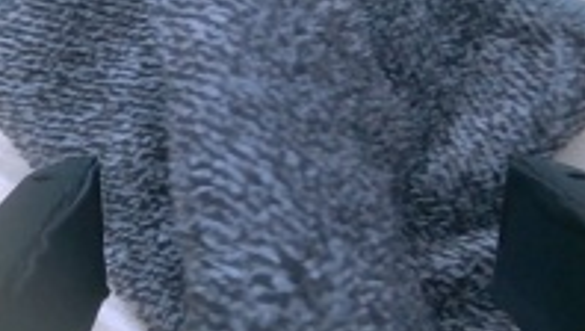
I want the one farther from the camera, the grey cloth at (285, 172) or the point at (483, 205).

Between the grey cloth at (285, 172) and the point at (483, 205), the object deeper in the scene is the point at (483, 205).

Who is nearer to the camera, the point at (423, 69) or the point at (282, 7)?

Comparing the point at (423, 69) and the point at (282, 7), the smaller distance from the camera belongs to the point at (282, 7).

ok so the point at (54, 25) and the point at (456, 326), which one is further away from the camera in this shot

In terms of distance to the camera, between the point at (54, 25) and the point at (456, 326) the larger belongs to the point at (54, 25).

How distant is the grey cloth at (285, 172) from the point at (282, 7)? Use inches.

The real-world distance between the point at (282, 7) and the grey cloth at (285, 172) is approximately 1.2 in.

